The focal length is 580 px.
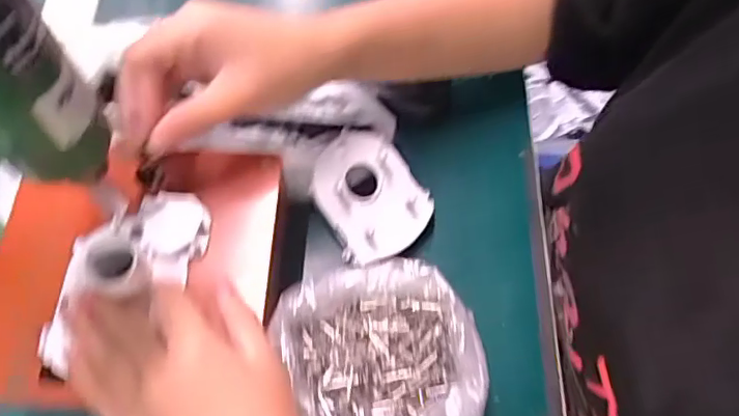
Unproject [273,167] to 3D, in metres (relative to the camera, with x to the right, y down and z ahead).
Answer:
(-0.058, -0.024, 0.352)

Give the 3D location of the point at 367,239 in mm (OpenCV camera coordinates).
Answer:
(-2, 21, 383)

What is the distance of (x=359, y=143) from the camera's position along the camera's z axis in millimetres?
391

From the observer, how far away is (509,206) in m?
0.45

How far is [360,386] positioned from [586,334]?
0.11 m

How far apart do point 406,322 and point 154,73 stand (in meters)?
0.18

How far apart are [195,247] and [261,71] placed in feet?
0.33

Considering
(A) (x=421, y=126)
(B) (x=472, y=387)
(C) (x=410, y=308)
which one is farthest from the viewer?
(A) (x=421, y=126)

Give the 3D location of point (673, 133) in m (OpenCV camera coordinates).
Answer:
(0.133, -0.032, 0.262)

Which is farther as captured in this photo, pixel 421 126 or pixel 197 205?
pixel 421 126

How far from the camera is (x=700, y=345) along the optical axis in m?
0.23

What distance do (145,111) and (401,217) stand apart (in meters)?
0.17

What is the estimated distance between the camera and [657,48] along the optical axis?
31.0 cm

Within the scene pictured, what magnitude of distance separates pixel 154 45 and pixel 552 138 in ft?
2.29

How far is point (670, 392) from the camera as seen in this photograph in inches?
9.21

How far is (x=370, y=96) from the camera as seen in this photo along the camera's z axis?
415mm

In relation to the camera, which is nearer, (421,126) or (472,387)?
(472,387)

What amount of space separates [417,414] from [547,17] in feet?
0.94

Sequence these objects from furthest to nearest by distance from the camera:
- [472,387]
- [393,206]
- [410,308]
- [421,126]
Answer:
[421,126]
[393,206]
[410,308]
[472,387]

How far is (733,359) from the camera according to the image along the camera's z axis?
225 mm

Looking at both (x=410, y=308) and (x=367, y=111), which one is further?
(x=367, y=111)

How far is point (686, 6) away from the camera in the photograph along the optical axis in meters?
0.29

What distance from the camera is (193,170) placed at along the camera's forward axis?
0.34m
